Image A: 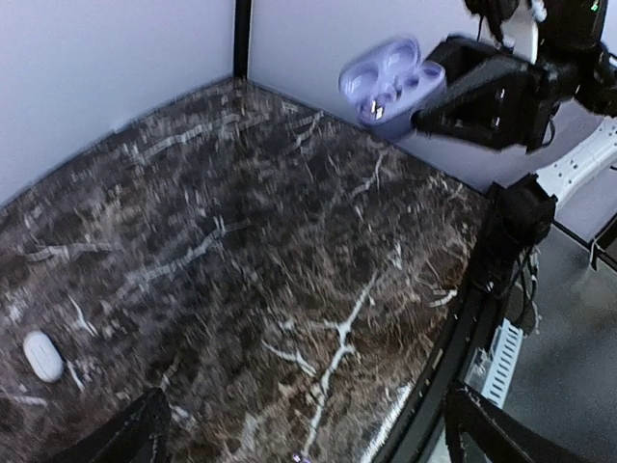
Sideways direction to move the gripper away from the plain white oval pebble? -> right
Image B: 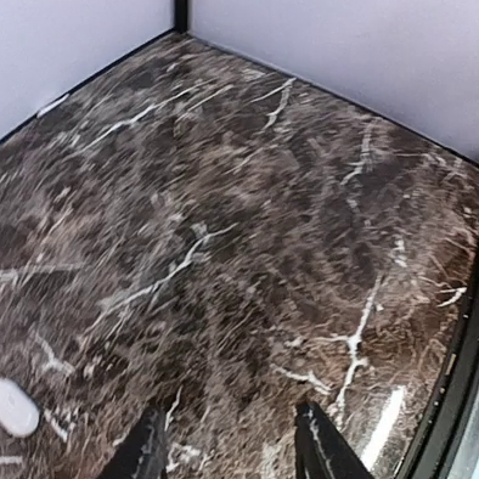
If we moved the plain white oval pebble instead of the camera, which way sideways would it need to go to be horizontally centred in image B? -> right
